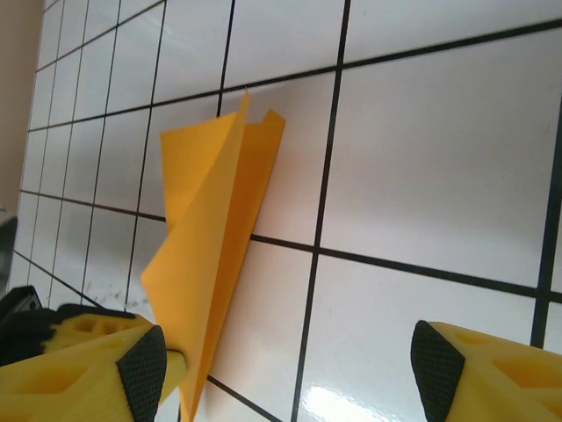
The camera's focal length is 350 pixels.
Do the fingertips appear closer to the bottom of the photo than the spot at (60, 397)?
no
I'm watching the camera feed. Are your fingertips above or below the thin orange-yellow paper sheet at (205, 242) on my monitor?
below
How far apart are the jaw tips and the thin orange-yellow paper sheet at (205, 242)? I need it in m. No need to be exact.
0.09
